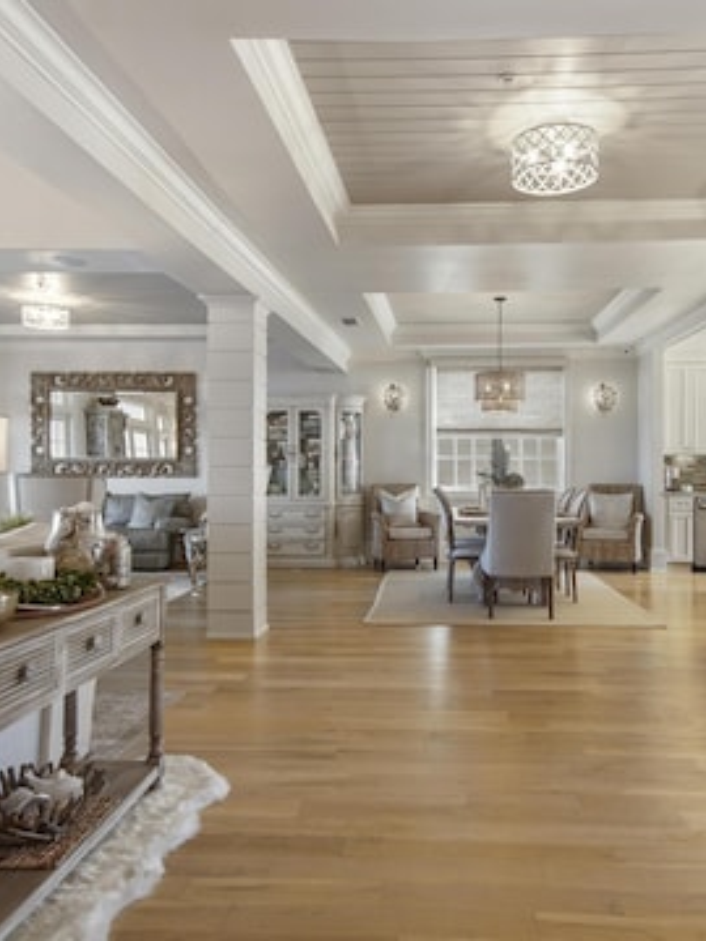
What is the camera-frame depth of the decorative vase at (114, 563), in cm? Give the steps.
Edge pixels: (115, 532), (115, 589)
True size across the line of sight: about 19.0 cm
Size in pixels = 589 - 532 = 57 px
Focal length: about 760 px
Depth = focal length * true size / size in pixels = 760 * 19.0 / 57 = 253.3 cm
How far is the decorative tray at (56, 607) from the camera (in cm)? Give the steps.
Edge pixels: (16, 610), (108, 594)
True size across the line of sight: about 25.0 cm
Size in pixels = sqrt((108 - 16)^2 + (610 - 594)^2) = 93 px
Depth = focal length * true size / size in pixels = 760 * 25.0 / 93 = 204.3 cm
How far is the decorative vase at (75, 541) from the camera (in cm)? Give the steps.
Edge pixels: (79, 502), (78, 572)
True size across the line of sight: about 22.5 cm
Size in pixels = sqrt((79 - 78)^2 + (572 - 502)^2) = 70 px
Depth = focal length * true size / size in pixels = 760 * 22.5 / 70 = 244.3 cm
